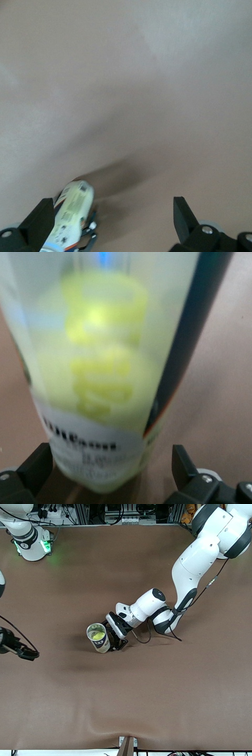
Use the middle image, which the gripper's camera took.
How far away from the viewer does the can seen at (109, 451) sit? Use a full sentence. Relative to the camera, the can seen at (109, 451) sits at a depth of 10.0 centimeters.
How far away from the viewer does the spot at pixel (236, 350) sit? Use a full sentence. Relative to the camera, the spot at pixel (236, 350) sits at a depth of 30.0 centimeters.
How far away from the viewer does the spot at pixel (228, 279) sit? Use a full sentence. Relative to the camera, the spot at pixel (228, 279) sits at a depth of 51.6 centimeters.
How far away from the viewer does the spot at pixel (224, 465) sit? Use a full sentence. Relative to the camera, the spot at pixel (224, 465) sits at a depth of 17.5 centimeters.
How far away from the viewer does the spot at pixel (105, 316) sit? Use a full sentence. Relative to the camera, the spot at pixel (105, 316) sits at a depth of 6.2 centimeters.
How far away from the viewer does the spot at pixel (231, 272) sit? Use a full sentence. Relative to the camera, the spot at pixel (231, 272) sits at a depth of 55.6 centimeters.
